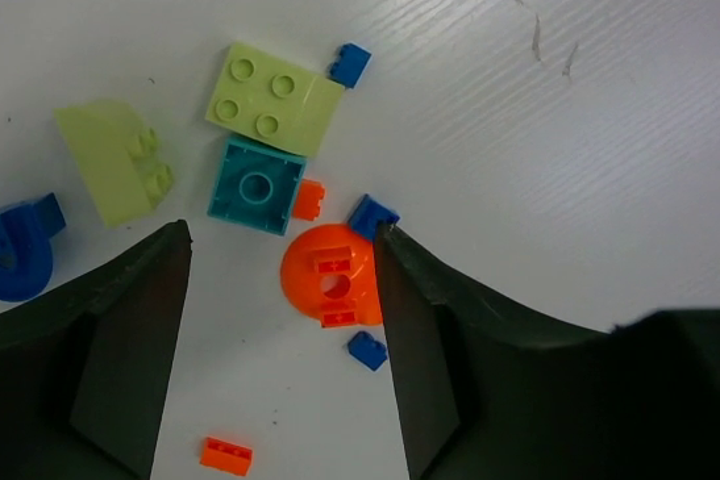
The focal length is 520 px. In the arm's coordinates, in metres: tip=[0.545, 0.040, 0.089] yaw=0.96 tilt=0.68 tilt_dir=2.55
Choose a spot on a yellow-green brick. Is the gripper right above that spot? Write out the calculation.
Yellow-green brick: at (267, 99)
Spot straight below the gripper: (288, 194)
Gap right in the image: about -0.007 m
Gap up in the image: about 0.036 m
Image right, in the arm's axes = (cos(yaw), sin(yaw)) = (cos(0.96), sin(0.96)) = (0.574, 0.819)
Image up, in the arm's axes = (-sin(yaw), cos(yaw)) = (-0.819, 0.574)
Move = gap right * image right + gap up * image up = -0.007 * (0.574, 0.819) + 0.036 * (-0.819, 0.574) = (-0.034, 0.015) m
Target = tip + move = (0.545, 0.040) + (-0.034, 0.015) = (0.511, 0.055) m
Distance to move = sqrt((-0.034)^2 + 0.015^2) = 0.037 m
Lined up (within 0.02 m)? 0.037 >= 0.02, so no
